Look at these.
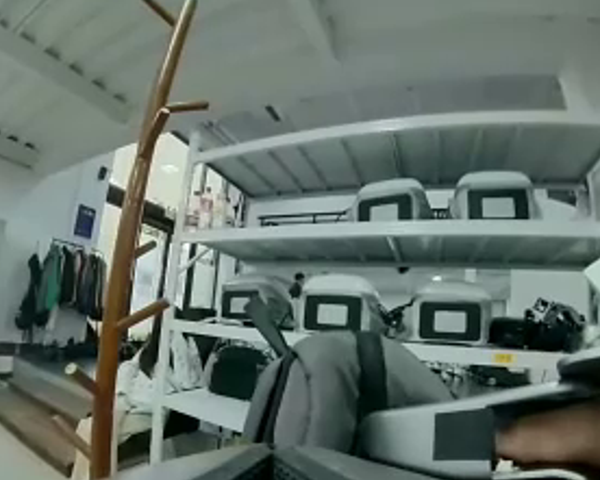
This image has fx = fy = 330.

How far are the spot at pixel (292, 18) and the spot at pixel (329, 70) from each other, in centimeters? 40 centimeters.
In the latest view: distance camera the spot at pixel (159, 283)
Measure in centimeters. 561 centimeters.
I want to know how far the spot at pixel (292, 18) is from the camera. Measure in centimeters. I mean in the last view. 190 centimeters.
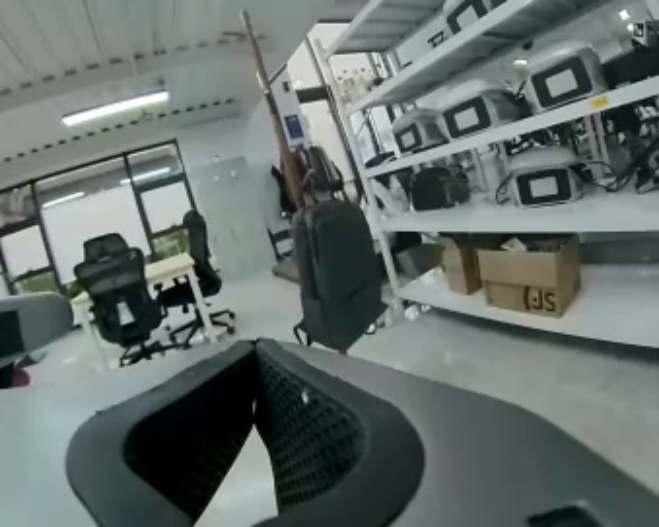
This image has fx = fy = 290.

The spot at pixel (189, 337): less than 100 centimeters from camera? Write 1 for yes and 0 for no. 0
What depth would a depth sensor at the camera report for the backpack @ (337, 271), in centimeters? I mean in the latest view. 85 centimeters.
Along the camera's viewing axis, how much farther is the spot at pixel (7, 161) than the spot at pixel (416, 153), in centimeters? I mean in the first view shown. 163 centimeters.
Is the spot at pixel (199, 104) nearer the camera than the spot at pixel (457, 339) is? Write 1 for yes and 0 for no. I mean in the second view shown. 0
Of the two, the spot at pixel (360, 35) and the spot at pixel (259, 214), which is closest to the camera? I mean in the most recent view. The spot at pixel (360, 35).
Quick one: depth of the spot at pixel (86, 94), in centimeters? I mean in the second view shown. 219 centimeters.
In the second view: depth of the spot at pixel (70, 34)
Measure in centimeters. 127 centimeters.
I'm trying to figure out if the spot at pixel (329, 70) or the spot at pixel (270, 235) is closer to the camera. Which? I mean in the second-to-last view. The spot at pixel (270, 235).
